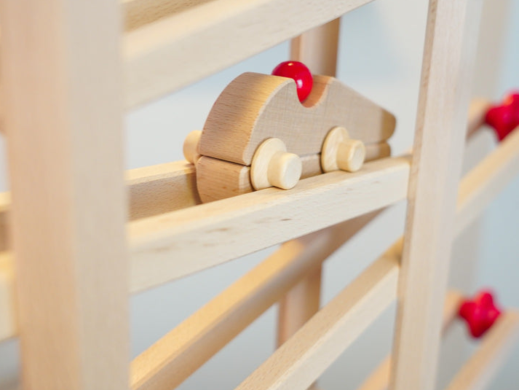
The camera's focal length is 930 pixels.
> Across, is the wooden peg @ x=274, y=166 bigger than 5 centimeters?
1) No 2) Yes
1
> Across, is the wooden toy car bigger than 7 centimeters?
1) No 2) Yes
1
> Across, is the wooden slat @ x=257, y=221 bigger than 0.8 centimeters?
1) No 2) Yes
2
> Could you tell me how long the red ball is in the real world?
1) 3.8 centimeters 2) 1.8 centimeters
2
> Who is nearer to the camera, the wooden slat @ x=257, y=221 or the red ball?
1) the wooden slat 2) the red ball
1
